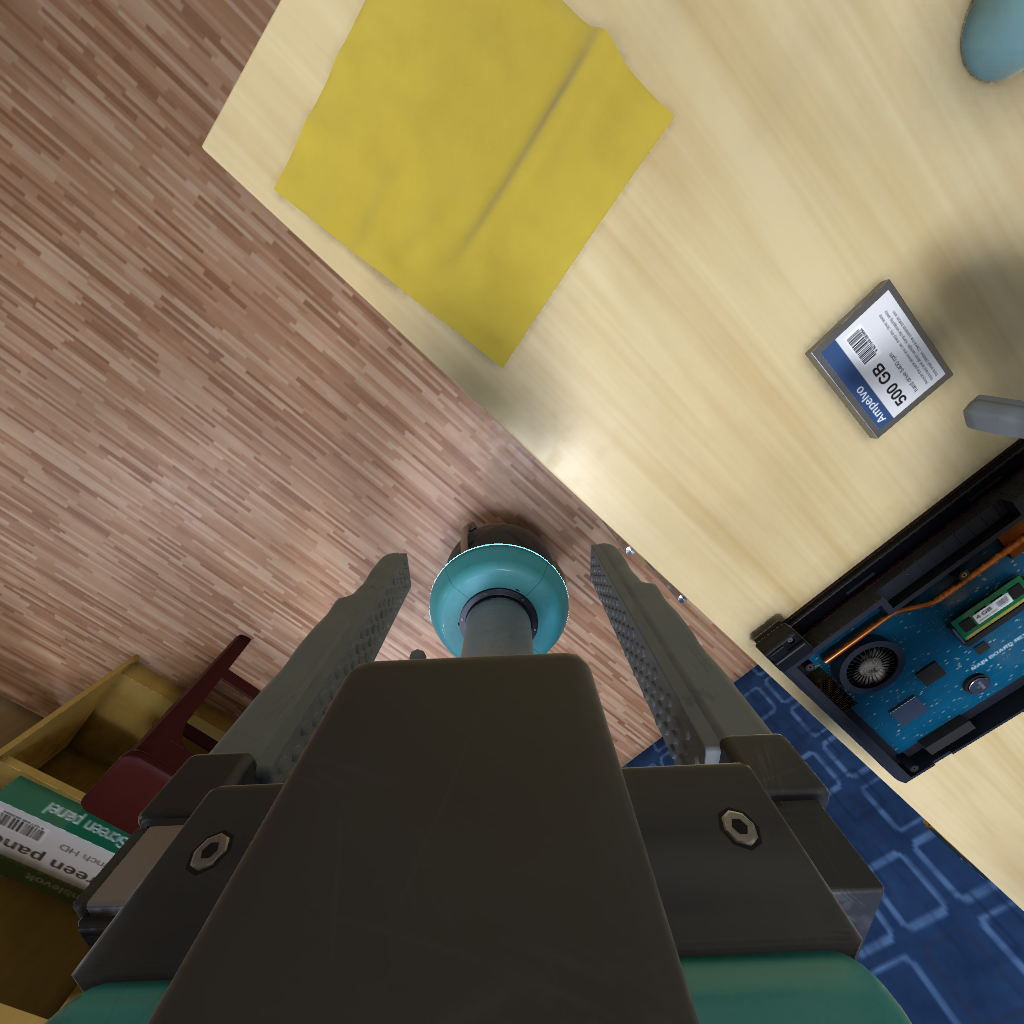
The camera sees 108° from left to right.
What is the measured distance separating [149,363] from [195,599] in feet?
2.60

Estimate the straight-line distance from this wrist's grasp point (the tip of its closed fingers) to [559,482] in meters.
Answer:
1.07

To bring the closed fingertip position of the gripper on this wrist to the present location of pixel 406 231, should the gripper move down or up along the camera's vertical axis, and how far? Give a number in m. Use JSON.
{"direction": "up", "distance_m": 0.228}

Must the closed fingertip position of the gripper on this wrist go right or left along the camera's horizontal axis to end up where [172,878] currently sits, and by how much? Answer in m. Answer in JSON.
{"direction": "left", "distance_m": 0.035}

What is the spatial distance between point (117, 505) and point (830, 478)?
182.1 centimetres

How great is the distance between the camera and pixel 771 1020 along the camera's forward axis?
3.2 centimetres

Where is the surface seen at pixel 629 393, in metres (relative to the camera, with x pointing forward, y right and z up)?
(0.306, 0.097, 0.098)

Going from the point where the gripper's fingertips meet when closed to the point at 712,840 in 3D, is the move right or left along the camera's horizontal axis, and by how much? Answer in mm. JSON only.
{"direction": "right", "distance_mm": 30}

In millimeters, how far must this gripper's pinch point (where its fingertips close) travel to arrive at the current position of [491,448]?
1043

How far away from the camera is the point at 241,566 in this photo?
4.251 feet

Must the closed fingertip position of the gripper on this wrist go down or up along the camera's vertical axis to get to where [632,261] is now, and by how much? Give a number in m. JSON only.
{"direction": "up", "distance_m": 0.212}

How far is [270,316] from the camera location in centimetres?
106.3

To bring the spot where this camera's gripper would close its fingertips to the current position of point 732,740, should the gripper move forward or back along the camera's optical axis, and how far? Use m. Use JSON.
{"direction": "back", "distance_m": 0.099}

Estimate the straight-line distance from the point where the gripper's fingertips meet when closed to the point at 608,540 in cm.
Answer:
117.0

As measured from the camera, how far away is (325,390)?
1.12 meters

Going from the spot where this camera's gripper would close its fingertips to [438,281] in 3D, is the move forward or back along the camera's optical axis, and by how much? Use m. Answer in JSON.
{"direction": "forward", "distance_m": 0.112}

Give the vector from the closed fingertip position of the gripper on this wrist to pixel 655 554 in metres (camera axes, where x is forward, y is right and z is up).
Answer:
(0.184, 0.141, -0.016)

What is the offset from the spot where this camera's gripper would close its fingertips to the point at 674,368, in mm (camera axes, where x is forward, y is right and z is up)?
(134, 137, 141)

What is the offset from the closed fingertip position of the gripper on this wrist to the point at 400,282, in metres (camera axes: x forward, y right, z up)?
(0.110, -0.078, 0.196)

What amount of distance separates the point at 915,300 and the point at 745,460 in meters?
0.17
